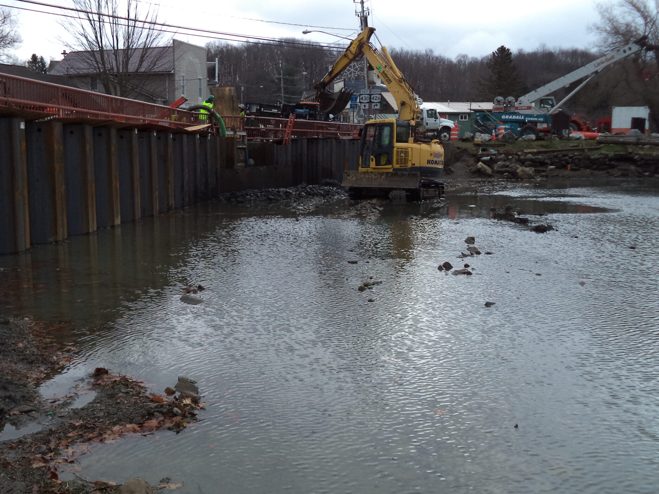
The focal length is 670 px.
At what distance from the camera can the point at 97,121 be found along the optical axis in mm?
15228

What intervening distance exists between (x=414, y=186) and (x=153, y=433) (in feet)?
63.9

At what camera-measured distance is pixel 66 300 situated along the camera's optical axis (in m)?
8.80

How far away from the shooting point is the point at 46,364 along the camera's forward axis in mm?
6344

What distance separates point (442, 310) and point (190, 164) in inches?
608

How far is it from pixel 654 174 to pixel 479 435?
4159 cm

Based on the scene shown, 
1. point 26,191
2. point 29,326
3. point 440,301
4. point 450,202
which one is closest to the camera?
point 29,326

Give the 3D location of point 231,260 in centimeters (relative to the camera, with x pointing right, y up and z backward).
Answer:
(-181, -24, -1234)

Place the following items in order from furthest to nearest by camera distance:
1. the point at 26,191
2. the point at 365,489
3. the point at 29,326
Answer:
the point at 26,191 → the point at 29,326 → the point at 365,489

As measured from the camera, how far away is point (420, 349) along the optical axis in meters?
7.35

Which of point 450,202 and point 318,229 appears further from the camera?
point 450,202

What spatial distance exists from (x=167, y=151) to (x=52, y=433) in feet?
53.5

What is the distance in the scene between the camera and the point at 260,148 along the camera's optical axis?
2835cm

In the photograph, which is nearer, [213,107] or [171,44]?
[213,107]

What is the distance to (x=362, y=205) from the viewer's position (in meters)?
22.8

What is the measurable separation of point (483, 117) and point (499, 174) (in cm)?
1264

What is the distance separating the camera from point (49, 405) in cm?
540

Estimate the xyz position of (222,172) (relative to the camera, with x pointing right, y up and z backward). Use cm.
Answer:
(-407, 282, -2534)

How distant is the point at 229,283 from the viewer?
1032cm

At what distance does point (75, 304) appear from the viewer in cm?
865

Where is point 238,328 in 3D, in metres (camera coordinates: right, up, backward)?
(-1.08, -0.97, -7.88)

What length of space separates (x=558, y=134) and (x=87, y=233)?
43.6 m

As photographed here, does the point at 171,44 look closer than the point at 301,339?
No
